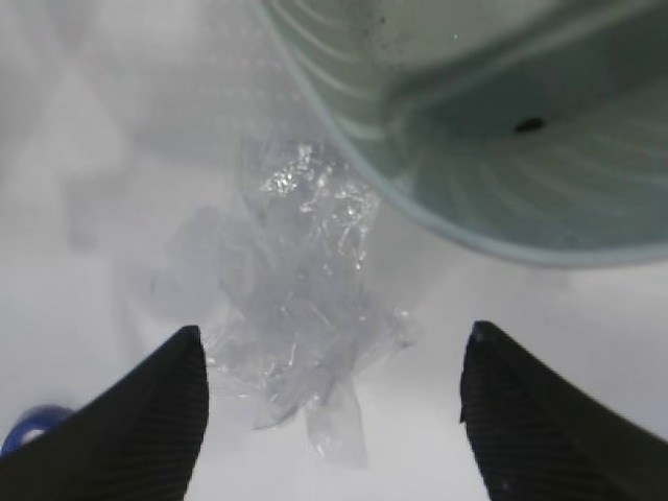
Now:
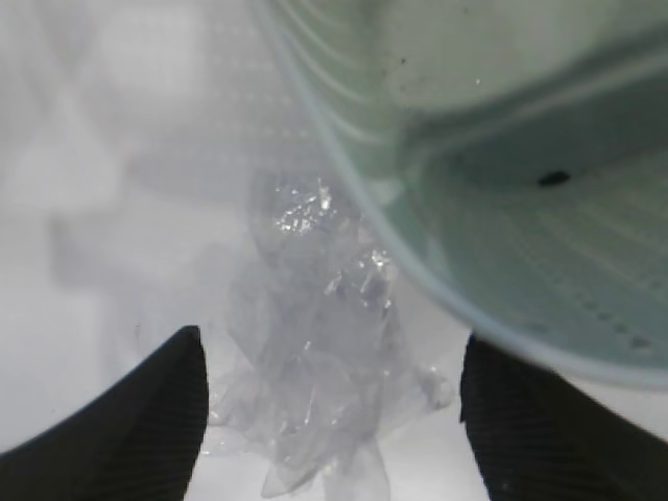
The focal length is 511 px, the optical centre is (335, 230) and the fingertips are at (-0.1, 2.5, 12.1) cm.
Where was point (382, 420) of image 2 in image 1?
[357, 359]
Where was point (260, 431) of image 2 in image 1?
[251, 372]
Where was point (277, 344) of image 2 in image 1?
[263, 295]
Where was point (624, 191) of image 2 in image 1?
[595, 132]
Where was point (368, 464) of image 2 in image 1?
[344, 398]
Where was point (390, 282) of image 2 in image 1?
[366, 233]
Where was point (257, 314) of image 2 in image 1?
[245, 268]
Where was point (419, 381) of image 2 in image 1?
[390, 324]
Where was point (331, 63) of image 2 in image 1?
[316, 26]
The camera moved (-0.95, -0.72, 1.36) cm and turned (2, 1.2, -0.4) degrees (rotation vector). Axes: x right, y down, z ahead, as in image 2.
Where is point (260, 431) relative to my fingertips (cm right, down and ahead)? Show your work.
Match in image 1: (251, 372)
Lens distortion: small
Corrected for the turn = (251, 372) rotated by (-2, -1.2, 0.4) degrees = (238, 391)
Parallax in y = 391 − 431 = -40 px
Pixels from centre = 391 − 230 = 161 px
Depth = (focal length × move down − pixels from centre × move ahead) ÷ parallax = (511 × (-0.72) − 161 × 1.36) ÷ (-40) = (-367.92 − 218.96) ÷ (-40) = -586.88 ÷ (-40) = 14.7 cm
Right of the camera = (x − centre x) × depth ÷ focal length = (260 − 335) × 14.7 ÷ 511 = -2.2 cm
Down from the camera = (y − centre y) × depth ÷ focal length = (431 − 230) × 14.7 ÷ 511 = 5.8 cm
Offset = (right, down, depth) − fingertips = (-2.2, 5.8, 14.7) − (-0.1, 2.5, 12.1) = (-2.1, 3.3, 2.6) cm
Between the fingers? no
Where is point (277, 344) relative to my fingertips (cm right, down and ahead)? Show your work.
Match in image 1: (263, 295)
Lens distortion: small
Corrected for the turn = (263, 295) rotated by (-2, -1.2, 0.4) degrees = (251, 313)
Parallax in y = 313 − 344 = -31 px
Pixels from centre = 313 − 230 = 83 px
Depth = (focal length × move down − pixels from centre × move ahead) ÷ parallax = (511 × (-0.72) − 83 × 1.36) ÷ (-31) = (-367.92 − 112.88) ÷ (-31) = -480.8 ÷ (-31) = 15.5 cm
Right of the camera = (x − centre x) × depth ÷ focal length = (277 − 335) × 15.5 ÷ 511 = -1.8 cm
Down from the camera = (y − centre y) × depth ÷ focal length = (344 − 230) × 15.5 ÷ 511 = 3.5 cm
Offset = (right, down, depth) − fingertips = (-1.8, 3.5, 15.5) − (-0.1, 2.5, 12.1) = (-1.7, 1.0, 3.4) cm
Between the fingers? no
